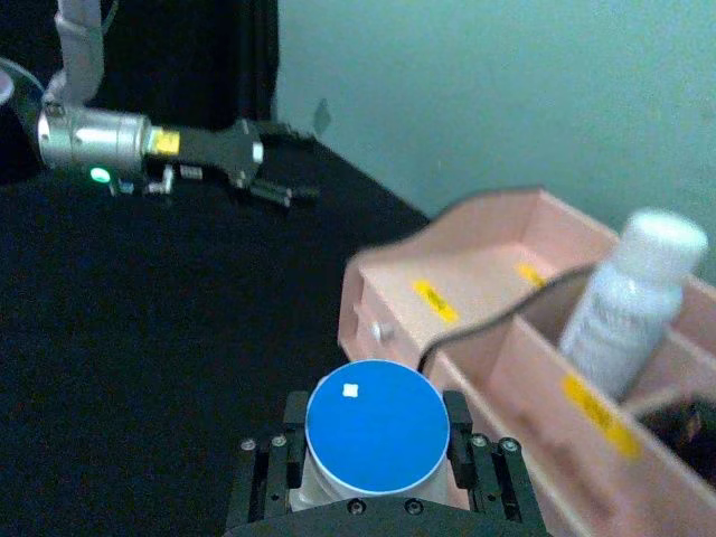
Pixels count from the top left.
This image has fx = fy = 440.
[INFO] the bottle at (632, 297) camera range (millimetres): 222
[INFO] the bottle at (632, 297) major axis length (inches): 3.9
